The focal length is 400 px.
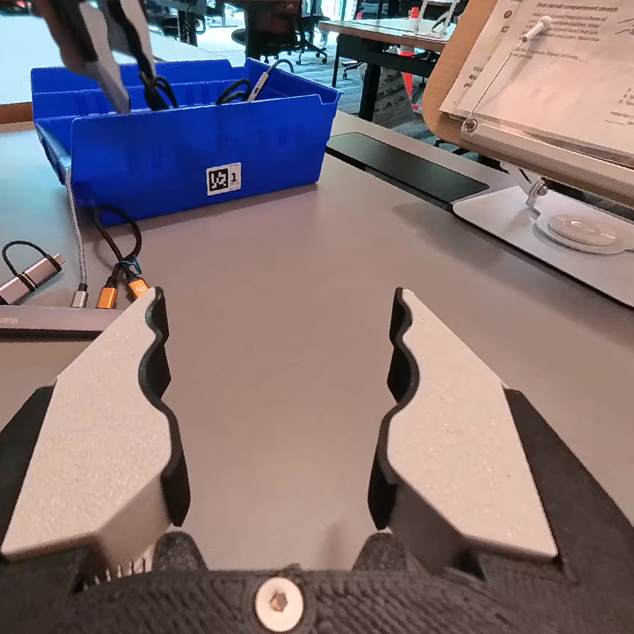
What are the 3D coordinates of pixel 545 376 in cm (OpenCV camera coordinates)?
(15.3, 4.2, 29.5)

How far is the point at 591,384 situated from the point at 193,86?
55.5cm

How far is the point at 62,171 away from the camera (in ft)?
1.192

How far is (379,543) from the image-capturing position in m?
0.060

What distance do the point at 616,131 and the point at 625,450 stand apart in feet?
0.740

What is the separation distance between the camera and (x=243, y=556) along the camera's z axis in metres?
0.180

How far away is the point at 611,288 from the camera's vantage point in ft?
1.266

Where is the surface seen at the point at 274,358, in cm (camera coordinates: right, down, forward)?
(-3.2, 2.9, 27.6)

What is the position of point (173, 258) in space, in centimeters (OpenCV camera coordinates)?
(-13.3, -5.2, 35.3)

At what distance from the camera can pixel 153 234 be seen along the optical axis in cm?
38.0

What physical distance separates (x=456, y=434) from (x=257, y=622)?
1.92 inches

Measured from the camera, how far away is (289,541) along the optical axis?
18.8cm

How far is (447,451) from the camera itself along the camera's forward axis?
0.076m

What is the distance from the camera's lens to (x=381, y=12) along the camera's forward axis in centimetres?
351.0

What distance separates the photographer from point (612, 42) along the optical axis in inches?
12.94

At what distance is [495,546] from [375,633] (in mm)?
25
